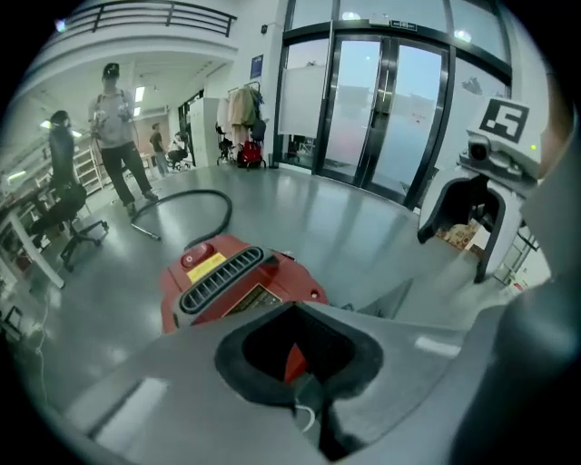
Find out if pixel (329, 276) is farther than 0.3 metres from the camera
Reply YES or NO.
YES

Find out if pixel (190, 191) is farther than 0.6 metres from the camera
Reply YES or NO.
YES

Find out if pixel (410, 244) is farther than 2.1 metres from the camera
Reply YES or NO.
NO

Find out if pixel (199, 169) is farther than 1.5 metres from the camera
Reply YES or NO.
YES

